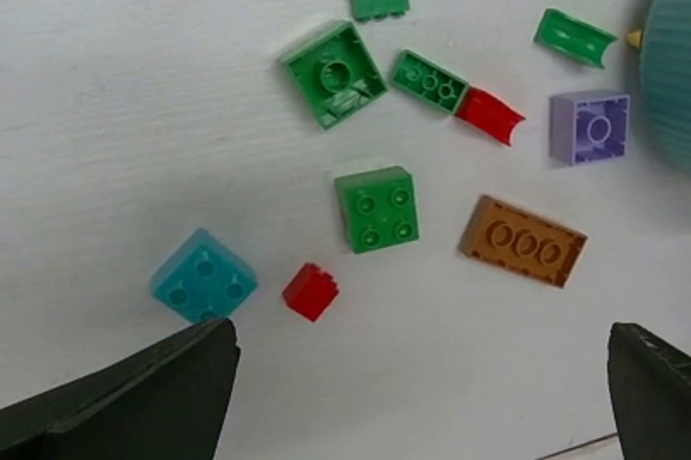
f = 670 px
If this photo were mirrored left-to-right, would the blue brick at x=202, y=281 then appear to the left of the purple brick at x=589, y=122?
no

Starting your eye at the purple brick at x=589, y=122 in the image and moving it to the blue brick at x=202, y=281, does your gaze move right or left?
left

